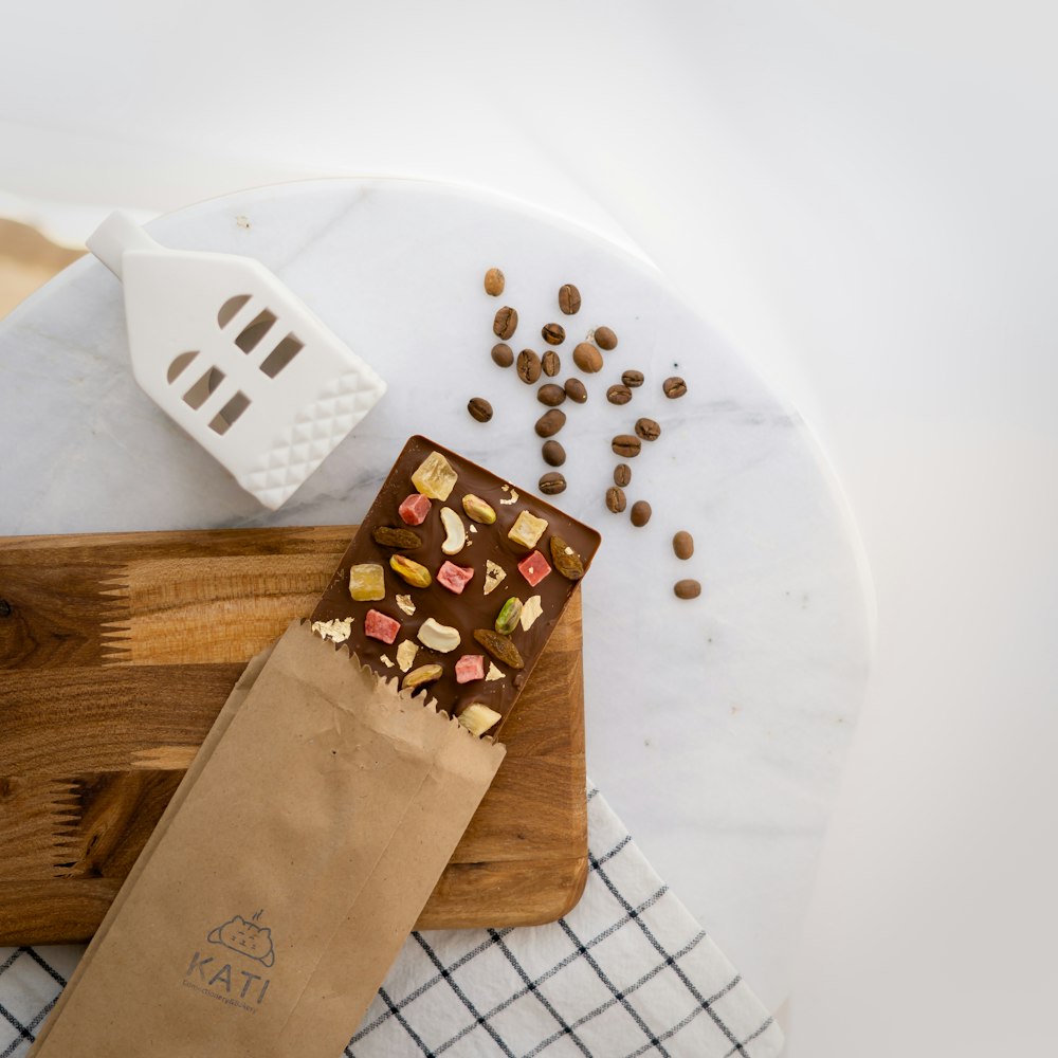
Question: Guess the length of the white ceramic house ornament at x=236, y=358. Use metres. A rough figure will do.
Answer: 0.12 metres

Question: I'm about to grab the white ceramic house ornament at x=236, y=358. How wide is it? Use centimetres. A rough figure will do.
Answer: 6 centimetres

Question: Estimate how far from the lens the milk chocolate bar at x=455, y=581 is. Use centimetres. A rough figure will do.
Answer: 54 centimetres

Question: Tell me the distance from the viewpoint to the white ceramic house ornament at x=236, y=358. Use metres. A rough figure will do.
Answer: 0.55 metres

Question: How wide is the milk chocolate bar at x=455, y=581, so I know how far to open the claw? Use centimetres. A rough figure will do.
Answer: 8 centimetres

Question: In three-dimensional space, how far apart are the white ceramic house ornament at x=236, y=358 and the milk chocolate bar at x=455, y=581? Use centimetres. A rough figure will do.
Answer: 11 centimetres

